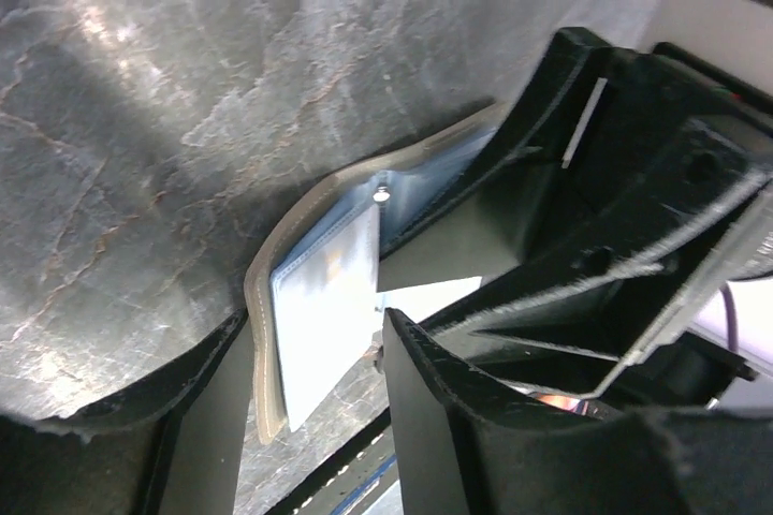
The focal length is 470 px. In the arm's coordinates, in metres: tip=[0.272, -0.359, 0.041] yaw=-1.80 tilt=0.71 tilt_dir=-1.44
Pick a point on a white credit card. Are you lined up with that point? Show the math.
White credit card: pixel (325, 287)
Spot straight below the gripper: (280, 282)
Gap right in the image ≈ 0.020 m
Gap up in the image ≈ -0.013 m
Image right, in the arm's axes = (cos(yaw), sin(yaw)) = (cos(-1.80), sin(-1.80)) = (-0.227, -0.974)
Image up, in the arm's axes = (-sin(yaw), cos(yaw)) = (0.974, -0.227)
Move = gap right · image right + gap up · image up = 0.020 · (-0.227, -0.974) + (-0.013) · (0.974, -0.227) = (-0.017, -0.017) m
New position = tip + move = (0.272, -0.359) + (-0.017, -0.017) = (0.255, -0.376) m
Distance to move = √((-0.017)² + (-0.017)²) = 0.024 m
Lined up (within 0.02 m)? 0.024 ≥ 0.02, so no
